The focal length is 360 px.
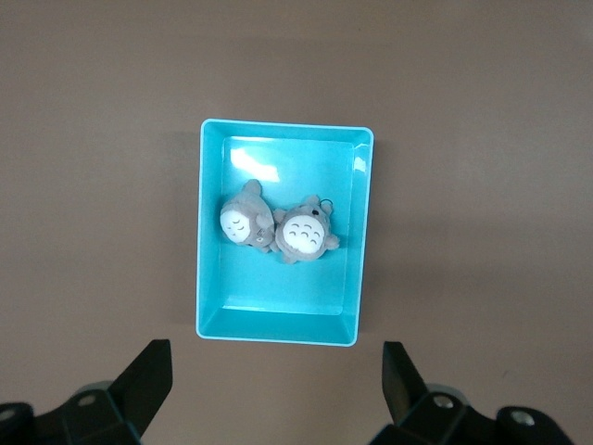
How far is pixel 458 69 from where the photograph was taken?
585 millimetres

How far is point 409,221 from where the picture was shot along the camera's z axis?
61.6 cm

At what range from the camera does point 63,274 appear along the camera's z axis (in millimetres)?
625

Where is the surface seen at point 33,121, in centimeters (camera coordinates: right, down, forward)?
(-44.2, -17.4, 59.2)

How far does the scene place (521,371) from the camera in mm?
651

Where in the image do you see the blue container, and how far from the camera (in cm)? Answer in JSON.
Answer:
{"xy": [208, 232], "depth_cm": 55.3}

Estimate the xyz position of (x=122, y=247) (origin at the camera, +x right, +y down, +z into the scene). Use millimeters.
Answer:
(-306, 36, 619)

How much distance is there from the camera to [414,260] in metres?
0.625

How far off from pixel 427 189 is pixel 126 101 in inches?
20.64

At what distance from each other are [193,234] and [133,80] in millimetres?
270

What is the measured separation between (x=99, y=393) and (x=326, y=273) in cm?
53.1

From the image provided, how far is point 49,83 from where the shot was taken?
1.920 feet

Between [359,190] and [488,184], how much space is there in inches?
9.31

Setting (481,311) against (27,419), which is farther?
(481,311)

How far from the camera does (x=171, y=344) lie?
2.104 ft

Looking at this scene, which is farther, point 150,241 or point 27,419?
point 150,241

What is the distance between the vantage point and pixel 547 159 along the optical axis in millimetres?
603
